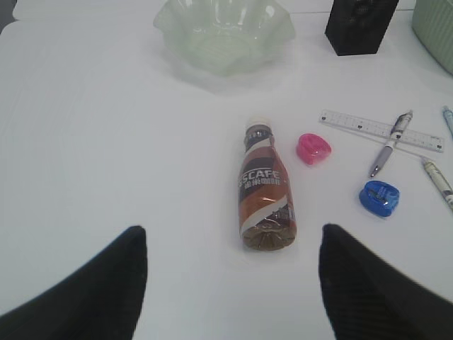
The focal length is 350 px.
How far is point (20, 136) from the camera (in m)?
0.454
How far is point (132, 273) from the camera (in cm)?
10.4
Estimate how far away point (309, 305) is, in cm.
34.0
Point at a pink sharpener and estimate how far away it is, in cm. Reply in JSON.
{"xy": [313, 149], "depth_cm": 44.4}
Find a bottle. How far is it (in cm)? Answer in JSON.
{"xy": [266, 209], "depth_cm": 33.8}
